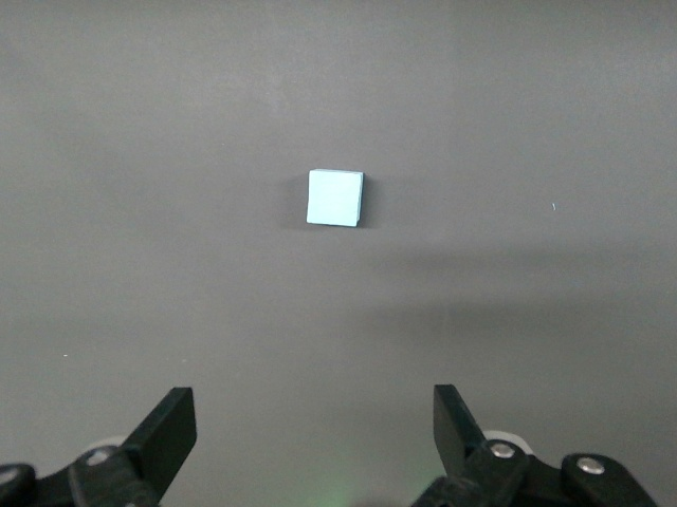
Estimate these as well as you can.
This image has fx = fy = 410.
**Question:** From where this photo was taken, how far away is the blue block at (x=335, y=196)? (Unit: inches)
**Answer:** 18.1

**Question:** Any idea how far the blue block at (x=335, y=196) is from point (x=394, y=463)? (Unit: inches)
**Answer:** 16.5

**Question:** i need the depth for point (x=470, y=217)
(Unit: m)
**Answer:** 0.518

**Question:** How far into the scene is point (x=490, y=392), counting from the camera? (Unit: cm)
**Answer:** 57.5

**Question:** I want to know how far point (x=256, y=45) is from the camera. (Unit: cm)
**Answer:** 49.0

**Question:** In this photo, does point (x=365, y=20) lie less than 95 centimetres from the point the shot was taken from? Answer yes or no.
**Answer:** Yes.

